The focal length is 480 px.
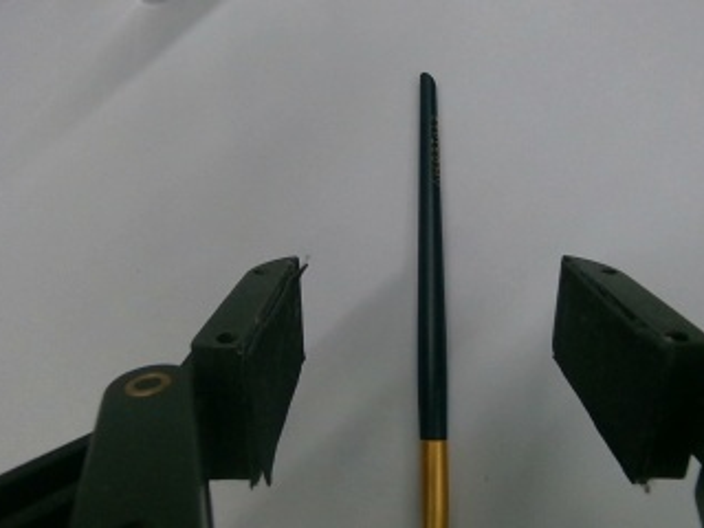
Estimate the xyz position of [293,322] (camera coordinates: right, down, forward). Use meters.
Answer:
(-0.011, 0.011, 0.093)

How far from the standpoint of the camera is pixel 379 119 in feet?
0.507

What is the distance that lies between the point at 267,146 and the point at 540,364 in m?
0.108

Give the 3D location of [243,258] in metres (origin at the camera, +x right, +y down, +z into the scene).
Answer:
(-0.034, -0.002, 0.152)

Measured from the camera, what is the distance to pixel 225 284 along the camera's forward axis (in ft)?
0.496

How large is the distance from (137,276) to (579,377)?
132 mm

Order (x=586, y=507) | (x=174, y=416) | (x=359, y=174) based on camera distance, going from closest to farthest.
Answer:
(x=174, y=416), (x=586, y=507), (x=359, y=174)

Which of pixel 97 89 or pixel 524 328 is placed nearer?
pixel 524 328

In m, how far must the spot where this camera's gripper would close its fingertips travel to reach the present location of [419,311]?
0.028

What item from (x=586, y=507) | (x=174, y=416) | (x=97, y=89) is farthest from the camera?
(x=97, y=89)

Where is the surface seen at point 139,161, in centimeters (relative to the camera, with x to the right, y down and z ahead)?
(-7.1, -3.4, 16.5)

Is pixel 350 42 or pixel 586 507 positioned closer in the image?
pixel 586 507

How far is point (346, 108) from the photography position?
6.19 inches

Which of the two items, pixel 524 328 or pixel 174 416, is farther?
pixel 524 328

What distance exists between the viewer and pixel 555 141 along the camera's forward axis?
144mm

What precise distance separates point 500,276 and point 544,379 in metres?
0.032

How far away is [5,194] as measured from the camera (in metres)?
0.170

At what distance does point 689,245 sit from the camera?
0.132 m

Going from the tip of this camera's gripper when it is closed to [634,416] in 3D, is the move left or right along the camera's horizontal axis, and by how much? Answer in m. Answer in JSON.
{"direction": "right", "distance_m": 0.028}

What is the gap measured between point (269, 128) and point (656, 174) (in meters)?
0.122

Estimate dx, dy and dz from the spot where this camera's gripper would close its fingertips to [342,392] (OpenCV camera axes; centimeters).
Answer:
(-1.9, 3.0, 2.6)

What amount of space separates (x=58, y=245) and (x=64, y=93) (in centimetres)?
5.6

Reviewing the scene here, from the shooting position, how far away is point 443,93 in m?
0.153

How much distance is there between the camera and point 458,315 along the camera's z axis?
5.44 inches

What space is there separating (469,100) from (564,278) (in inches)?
3.14

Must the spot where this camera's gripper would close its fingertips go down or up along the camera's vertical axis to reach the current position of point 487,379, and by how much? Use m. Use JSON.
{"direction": "down", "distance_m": 0.025}

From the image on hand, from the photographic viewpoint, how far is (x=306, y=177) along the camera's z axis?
0.507 ft
